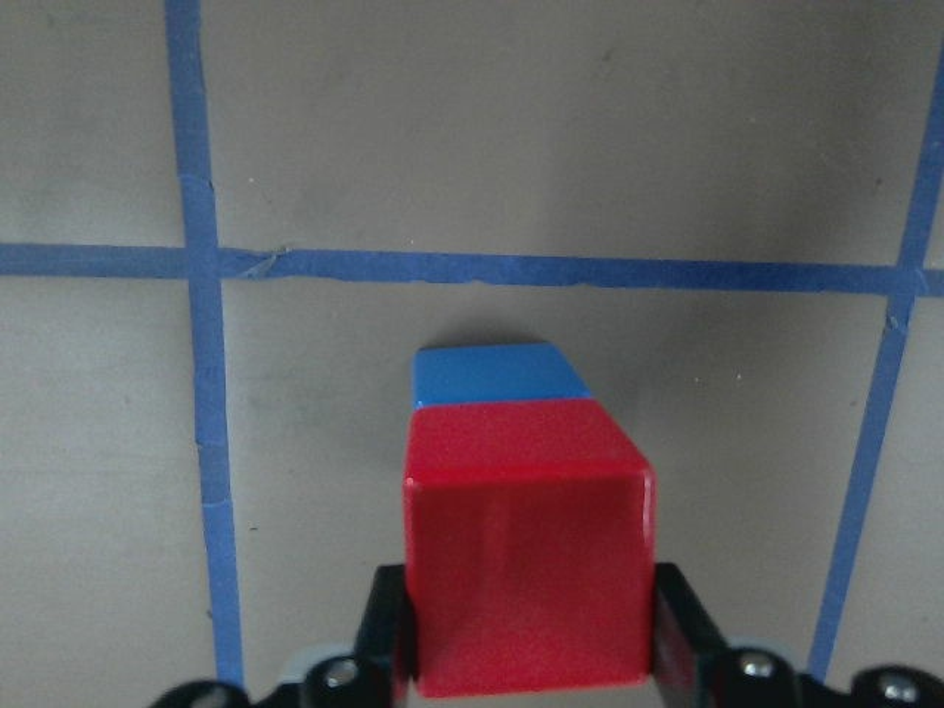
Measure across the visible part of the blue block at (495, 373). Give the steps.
True span: about 4.7 cm
Opposite edges: (414, 379), (573, 369)
Span in pixels = sqrt((573 - 414)^2 + (379 - 369)^2) = 159 px
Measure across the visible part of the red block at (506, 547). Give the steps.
True span: about 4.8 cm
Opposite edges: (407, 552), (652, 542)
Span in pixels = sqrt((652 - 407)^2 + (552 - 542)^2) = 245 px
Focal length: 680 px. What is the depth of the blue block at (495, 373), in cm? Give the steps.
Distance = focal length * true span / span in pixels = 680 * 4.7 / 159 = 20.1 cm
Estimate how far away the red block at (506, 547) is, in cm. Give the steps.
Distance = focal length * true span / span in pixels = 680 * 4.8 / 245 = 13.3 cm
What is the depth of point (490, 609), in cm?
13.4
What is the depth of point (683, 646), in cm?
11.8
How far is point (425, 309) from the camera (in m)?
0.225
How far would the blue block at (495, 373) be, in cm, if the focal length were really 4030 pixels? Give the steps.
Distance = focal length * true span / span in pixels = 4030 * 4.7 / 159 = 119.1 cm
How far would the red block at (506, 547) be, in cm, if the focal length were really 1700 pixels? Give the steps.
Distance = focal length * true span / span in pixels = 1700 * 4.8 / 245 = 33.3 cm
